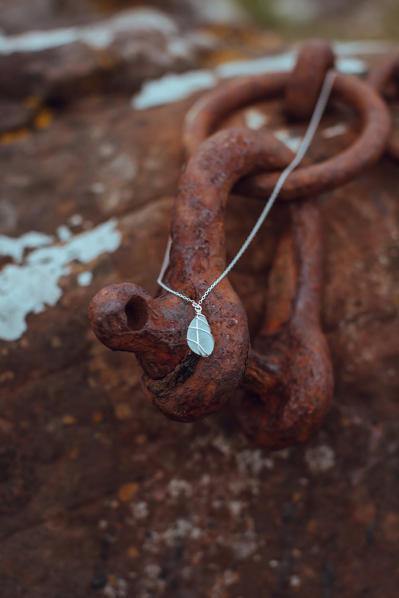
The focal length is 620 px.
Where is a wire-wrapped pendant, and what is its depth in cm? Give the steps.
Location: (200, 336)
Opposite edges: (195, 310), (204, 356)
Size in the image = √((204 − 195)² + (356 − 310)²) = 47 px
Actual size ≈ 2.1 cm
Distance from the camera = focal length × actual size / size in the image = 620 × 2.1 / 47 = 27.7 cm
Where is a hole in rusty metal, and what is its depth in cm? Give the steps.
Location: (135, 313)
Opposite edges: (135, 296), (135, 330)
Size in the image = 330 − 296 = 34 px
Actual size ≈ 1.5 cm
Distance from the camera = focal length × actual size / size in the image = 620 × 1.5 / 34 = 27.4 cm
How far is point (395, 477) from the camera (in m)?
0.361
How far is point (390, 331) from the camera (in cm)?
36.9
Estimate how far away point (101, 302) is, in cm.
25.4
